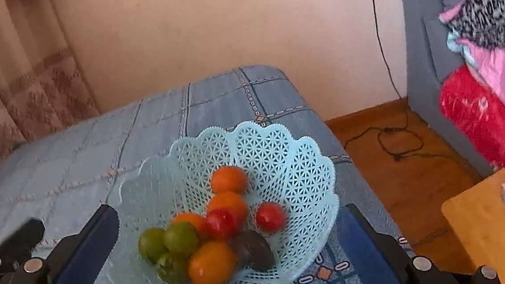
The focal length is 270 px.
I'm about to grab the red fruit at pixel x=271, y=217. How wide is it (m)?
0.03 m
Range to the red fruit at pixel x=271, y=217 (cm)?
23 cm
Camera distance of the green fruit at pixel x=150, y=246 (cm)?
22 cm
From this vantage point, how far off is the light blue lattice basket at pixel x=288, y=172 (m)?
0.27 m
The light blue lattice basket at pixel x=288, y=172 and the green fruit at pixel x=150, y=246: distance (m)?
0.15 m
